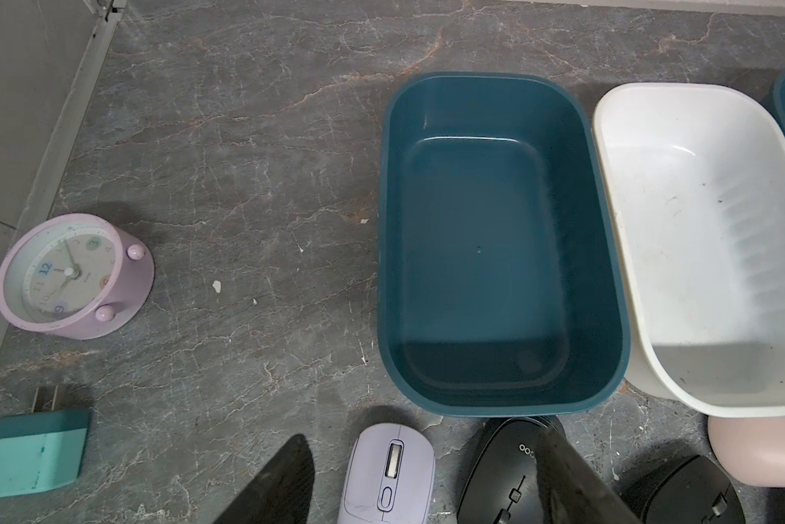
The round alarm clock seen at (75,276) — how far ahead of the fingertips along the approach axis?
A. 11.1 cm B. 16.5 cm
B
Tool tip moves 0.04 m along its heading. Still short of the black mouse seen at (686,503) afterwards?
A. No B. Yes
B
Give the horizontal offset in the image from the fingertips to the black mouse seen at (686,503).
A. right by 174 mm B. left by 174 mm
A
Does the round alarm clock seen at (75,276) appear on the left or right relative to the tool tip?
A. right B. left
B
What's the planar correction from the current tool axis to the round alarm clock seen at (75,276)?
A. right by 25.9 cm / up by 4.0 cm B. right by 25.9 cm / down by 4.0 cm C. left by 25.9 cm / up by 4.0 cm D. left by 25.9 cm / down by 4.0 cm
D
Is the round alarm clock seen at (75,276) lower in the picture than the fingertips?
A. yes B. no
B
